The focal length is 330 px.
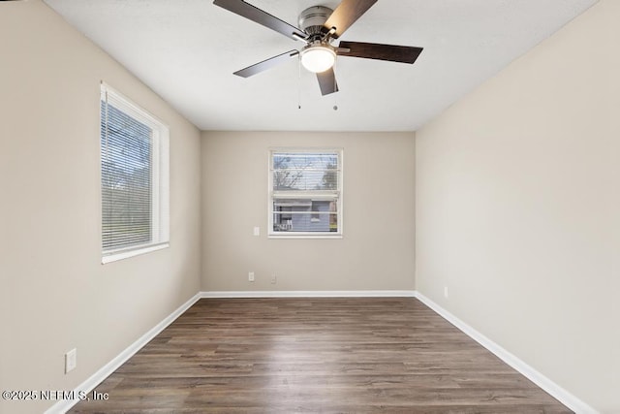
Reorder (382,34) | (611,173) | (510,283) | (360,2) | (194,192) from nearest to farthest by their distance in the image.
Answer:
(360,2) < (611,173) < (382,34) < (510,283) < (194,192)

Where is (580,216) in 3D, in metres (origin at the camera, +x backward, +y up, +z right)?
(-1.99, -0.06, 1.66)

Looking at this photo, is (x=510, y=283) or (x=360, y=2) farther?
(x=510, y=283)

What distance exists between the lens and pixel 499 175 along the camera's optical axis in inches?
109

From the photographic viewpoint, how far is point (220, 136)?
4.65m

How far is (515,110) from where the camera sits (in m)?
2.56

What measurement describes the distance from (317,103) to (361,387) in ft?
8.81

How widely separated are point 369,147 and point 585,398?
11.4 ft

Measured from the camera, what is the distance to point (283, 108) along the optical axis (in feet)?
12.0

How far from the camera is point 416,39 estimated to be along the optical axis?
7.36 ft

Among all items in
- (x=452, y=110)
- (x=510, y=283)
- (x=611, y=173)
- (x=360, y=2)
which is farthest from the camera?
(x=452, y=110)

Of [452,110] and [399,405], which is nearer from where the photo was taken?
[399,405]

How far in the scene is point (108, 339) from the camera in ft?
8.04

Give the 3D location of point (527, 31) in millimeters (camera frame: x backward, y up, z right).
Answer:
(-2150, 1160, 1438)

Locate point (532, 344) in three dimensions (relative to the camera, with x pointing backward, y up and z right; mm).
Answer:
(-2383, -1008, 1629)

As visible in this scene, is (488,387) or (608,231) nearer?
(608,231)

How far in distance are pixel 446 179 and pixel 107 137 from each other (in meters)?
3.41

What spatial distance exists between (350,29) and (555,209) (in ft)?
5.99

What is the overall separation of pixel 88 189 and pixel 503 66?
329 centimetres

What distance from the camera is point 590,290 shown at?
192cm

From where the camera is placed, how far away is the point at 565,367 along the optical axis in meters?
2.10

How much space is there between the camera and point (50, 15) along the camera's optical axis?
1.92 m

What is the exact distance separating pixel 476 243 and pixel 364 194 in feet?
6.03
